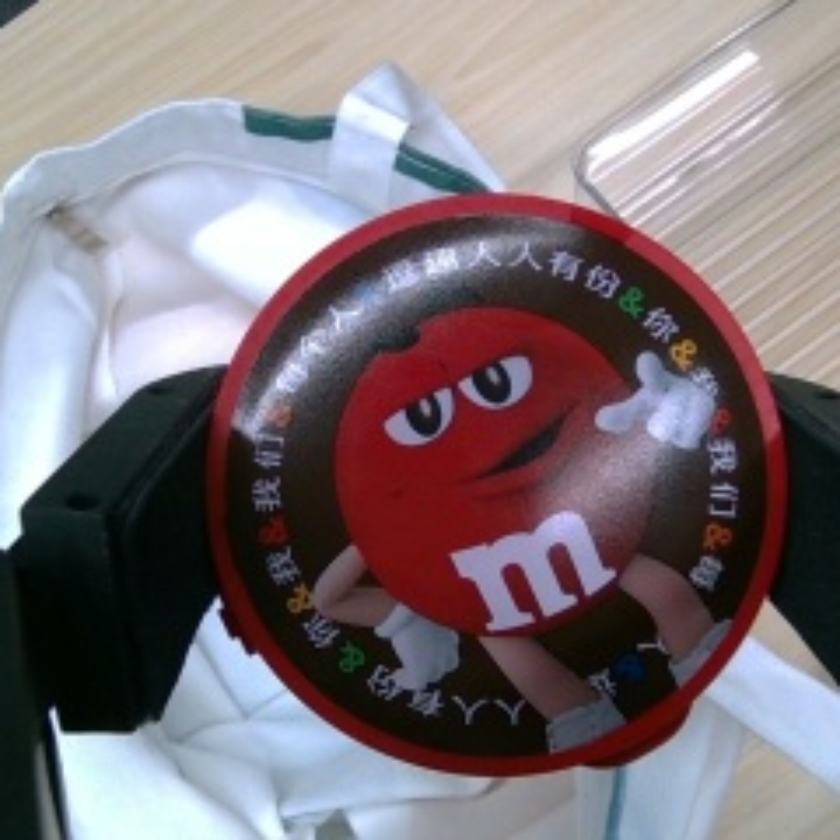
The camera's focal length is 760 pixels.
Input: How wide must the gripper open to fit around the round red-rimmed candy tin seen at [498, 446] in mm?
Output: 59 mm
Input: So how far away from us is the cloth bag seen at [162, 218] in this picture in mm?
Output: 298 mm
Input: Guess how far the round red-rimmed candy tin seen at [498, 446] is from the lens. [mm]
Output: 77 mm
